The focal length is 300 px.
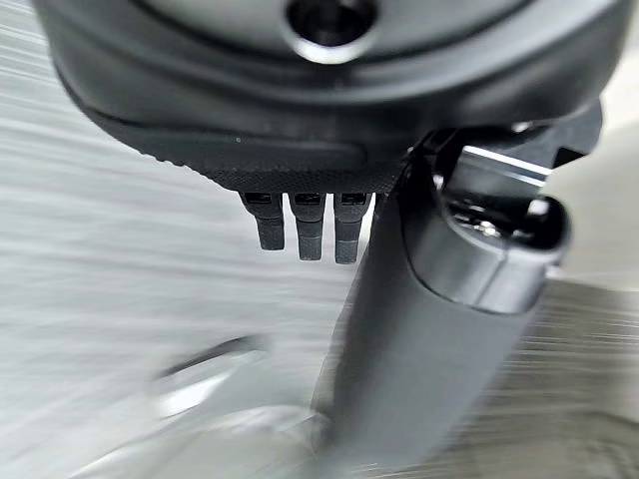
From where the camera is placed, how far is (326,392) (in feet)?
0.296

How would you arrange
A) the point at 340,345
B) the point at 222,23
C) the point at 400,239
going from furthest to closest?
1. the point at 340,345
2. the point at 400,239
3. the point at 222,23

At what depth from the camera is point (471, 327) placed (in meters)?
0.060

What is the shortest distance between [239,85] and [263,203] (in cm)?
8.5

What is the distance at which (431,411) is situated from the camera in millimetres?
74

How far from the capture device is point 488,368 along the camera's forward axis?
66 mm

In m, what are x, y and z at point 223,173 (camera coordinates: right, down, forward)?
(-0.031, -0.021, 0.083)

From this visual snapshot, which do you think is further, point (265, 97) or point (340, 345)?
point (340, 345)

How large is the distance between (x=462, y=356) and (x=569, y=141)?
0.045 meters

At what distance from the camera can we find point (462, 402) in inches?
2.81

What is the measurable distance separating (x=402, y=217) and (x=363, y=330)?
0.028 meters

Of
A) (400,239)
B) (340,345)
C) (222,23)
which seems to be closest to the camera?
(222,23)

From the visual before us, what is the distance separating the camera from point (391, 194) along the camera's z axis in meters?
0.067

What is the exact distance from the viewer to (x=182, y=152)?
2.37 inches

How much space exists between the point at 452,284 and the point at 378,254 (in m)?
0.017

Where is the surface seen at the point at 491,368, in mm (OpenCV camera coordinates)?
(34, 25, 66)

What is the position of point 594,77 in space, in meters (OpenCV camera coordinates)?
(0.038, -0.026, 0.045)

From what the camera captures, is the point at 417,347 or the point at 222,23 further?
the point at 417,347

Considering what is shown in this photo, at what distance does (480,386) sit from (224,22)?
82mm

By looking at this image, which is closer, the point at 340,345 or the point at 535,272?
the point at 535,272

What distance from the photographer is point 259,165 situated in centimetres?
6.4

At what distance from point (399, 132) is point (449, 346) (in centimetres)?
4.3

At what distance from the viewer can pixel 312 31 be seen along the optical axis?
0.137ft
